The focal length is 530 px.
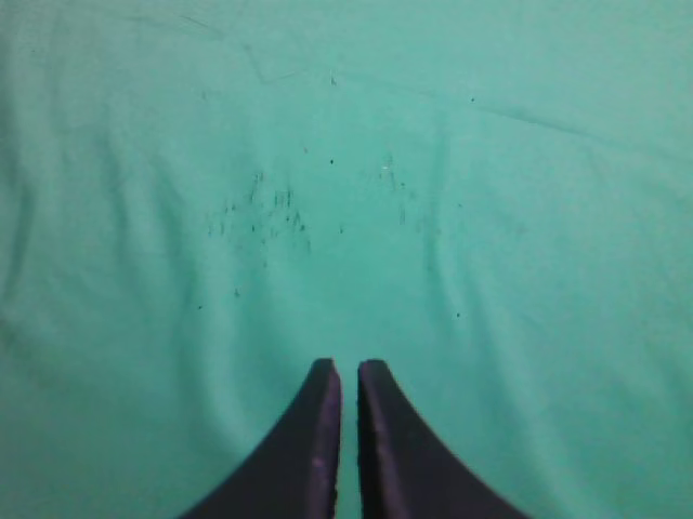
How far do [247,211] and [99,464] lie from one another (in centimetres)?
15.0

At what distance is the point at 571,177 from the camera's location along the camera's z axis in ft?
1.027

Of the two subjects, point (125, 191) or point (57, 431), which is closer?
point (57, 431)

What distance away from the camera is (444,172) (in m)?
0.315

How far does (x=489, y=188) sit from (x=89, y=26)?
0.277m

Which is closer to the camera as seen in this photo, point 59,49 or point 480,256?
point 480,256

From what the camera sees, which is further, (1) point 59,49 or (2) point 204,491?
(1) point 59,49

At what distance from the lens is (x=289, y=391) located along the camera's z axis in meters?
0.277

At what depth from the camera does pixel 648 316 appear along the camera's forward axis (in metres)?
0.287

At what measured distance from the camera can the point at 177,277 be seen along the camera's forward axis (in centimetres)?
29.5

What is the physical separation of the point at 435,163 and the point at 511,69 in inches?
3.23

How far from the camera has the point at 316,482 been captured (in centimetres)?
7.1

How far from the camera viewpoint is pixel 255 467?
0.244 ft

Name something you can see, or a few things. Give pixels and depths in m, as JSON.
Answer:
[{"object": "cloth", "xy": [261, 211], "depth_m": 0.308}]

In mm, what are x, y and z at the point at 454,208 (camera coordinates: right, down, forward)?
(61, -19, 308)

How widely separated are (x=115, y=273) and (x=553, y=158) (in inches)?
10.27

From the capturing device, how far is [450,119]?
1.069 ft

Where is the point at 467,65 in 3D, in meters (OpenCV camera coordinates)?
(0.075, -0.111, 0.338)
